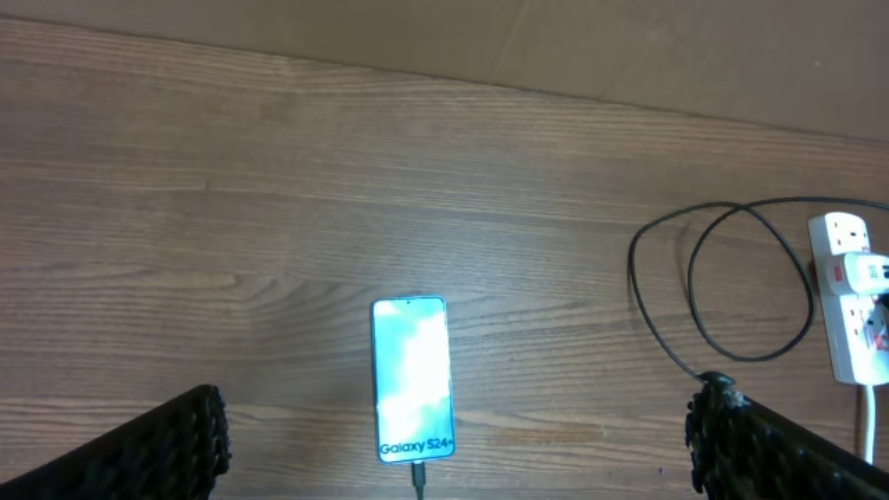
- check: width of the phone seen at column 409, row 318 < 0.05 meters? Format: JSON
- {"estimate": false}
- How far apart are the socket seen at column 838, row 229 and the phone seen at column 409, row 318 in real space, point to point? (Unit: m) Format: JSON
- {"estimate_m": 0.547}
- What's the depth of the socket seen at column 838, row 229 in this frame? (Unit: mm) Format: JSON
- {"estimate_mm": 559}
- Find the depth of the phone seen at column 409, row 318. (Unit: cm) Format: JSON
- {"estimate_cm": 46.4}
